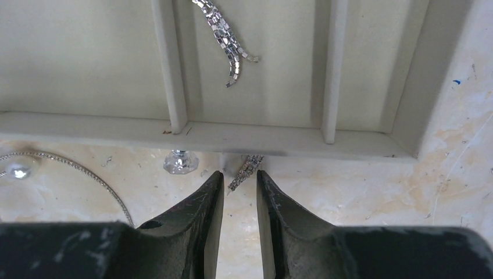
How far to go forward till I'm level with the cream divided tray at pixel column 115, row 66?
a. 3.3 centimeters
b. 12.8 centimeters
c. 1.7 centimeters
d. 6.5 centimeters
a
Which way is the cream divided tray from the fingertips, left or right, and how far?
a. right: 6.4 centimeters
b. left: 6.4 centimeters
b
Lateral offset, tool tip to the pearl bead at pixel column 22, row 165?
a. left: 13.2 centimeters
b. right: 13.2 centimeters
a
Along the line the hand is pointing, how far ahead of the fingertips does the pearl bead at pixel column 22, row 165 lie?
0.5 centimeters
